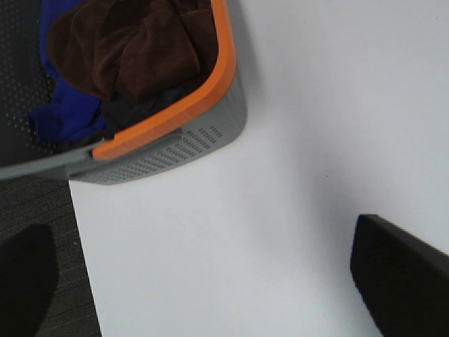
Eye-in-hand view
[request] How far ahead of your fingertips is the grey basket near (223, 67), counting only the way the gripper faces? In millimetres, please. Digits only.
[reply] 197
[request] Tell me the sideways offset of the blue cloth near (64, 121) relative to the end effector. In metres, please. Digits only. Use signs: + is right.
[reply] -0.164
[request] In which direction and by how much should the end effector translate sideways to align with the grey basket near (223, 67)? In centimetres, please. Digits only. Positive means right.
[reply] 2.0
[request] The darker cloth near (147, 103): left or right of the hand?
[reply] left
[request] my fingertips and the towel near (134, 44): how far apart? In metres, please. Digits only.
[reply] 0.342
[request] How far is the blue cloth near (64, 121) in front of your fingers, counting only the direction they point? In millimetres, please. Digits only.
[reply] 354
